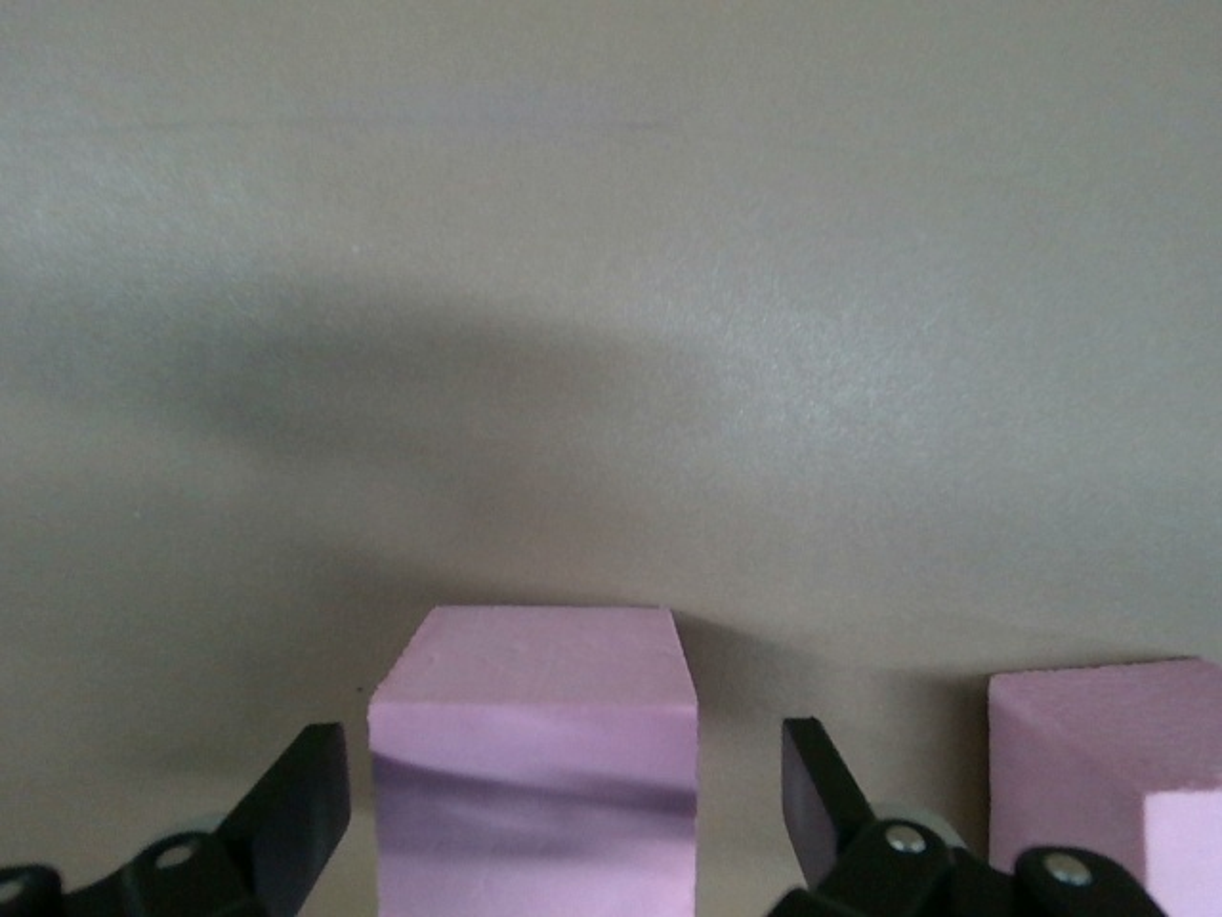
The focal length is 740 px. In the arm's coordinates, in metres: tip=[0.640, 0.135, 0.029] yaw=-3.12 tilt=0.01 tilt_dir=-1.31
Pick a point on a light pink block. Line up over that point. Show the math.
Light pink block: pixel (535, 755)
Where the gripper would land: (567, 730)
Error right in the image ≈ -0.004 m
Error up in the image ≈ 0.008 m (measured parallel to the ground, though from here the point appears below the landing spot)
Image right, in the arm's axes = (cos(yaw), sin(yaw)) = (cos(-3.12), sin(-3.12)) = (-1.000, -0.022)
Image up, in the arm's axes = (-sin(yaw), cos(yaw)) = (0.022, -1.000)
Move = error right * image right + error up * image up = -0.004 * (-1.000, -0.022) + 0.008 * (0.022, -1.000) = (0.004, -0.008) m
Goal = tip + move = (0.640, 0.135) + (0.004, -0.008) = (0.644, 0.127) m
Distance to move = sqrt(0.004^2 + (-0.008)^2) = 0.009 m
Lined up already (within 0.02 m)? 0.009 < 0.02, so yes
